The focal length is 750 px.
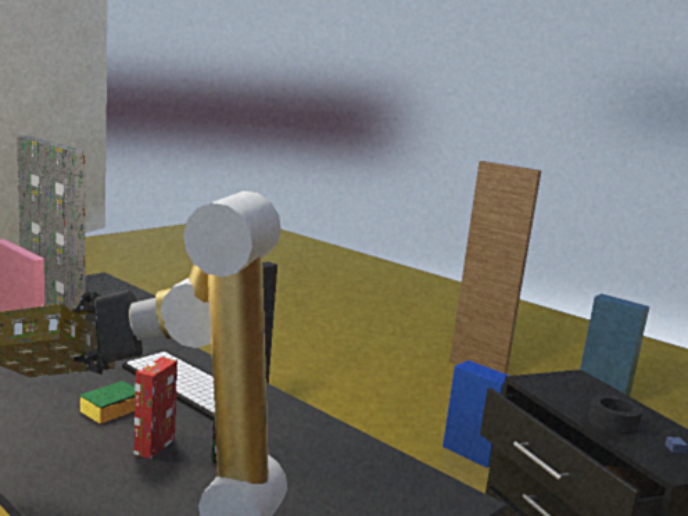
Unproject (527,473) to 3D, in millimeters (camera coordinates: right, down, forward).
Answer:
(479, 575, 2061)

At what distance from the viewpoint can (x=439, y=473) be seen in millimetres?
1460

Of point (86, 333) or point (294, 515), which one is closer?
point (86, 333)

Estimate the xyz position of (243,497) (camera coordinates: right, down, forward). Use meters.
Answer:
(-0.146, 0.347, 1.067)

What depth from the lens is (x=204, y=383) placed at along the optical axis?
1685 millimetres

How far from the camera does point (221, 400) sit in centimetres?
106.5

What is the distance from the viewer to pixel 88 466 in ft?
4.33

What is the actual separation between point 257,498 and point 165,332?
28.2 centimetres

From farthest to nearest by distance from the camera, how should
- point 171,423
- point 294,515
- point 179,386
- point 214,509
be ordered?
point 179,386 → point 171,423 → point 294,515 → point 214,509

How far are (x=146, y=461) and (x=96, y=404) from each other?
19.1 centimetres

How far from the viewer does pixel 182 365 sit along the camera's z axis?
1763mm

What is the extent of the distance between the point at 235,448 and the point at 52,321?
0.33 meters

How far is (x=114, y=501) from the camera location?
1231 millimetres

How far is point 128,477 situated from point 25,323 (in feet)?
1.30

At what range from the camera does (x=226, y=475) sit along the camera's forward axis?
1088mm

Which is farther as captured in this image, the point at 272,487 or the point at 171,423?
the point at 171,423

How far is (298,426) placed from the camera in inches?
61.93

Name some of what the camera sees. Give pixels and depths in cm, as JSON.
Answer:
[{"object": "box", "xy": [31, 340], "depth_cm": 104.8}, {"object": "sponge", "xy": [108, 401], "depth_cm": 149.1}]
